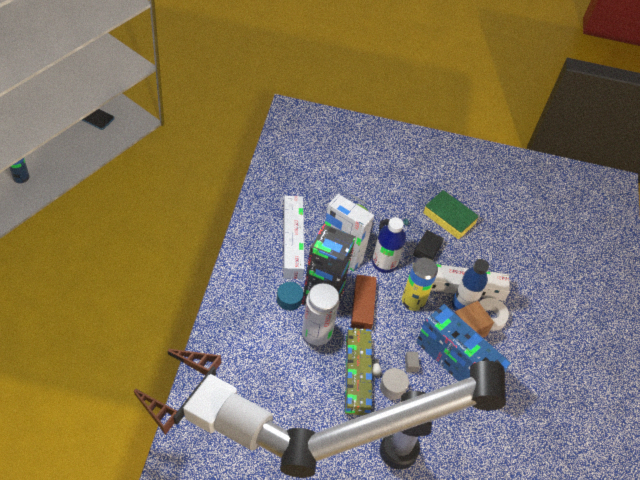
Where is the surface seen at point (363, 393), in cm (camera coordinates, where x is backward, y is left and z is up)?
(-156.7, -8.5, -30.0)

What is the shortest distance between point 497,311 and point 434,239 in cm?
21.5

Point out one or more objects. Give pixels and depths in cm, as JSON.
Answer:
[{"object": "jar", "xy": [320, 314], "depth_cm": 155.9}, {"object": "bottle", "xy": [389, 246], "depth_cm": 170.7}]

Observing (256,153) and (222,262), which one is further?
(256,153)

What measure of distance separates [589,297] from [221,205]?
1311mm

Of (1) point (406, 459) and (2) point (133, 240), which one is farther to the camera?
(2) point (133, 240)

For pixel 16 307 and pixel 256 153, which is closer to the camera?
pixel 256 153

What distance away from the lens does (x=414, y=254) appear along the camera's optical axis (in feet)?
5.962

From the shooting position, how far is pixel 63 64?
2.627 meters

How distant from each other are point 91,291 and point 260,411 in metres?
1.299

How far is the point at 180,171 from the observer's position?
2758 millimetres

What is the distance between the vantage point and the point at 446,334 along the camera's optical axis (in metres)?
1.597

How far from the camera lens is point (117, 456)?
2.154 metres

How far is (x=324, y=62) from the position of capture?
3.157 metres

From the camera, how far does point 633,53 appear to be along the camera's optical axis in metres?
3.381

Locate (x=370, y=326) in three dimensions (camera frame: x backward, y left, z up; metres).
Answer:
(-1.679, -0.106, -0.181)

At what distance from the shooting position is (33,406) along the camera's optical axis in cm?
221.3

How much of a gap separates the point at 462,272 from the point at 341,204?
0.318 meters
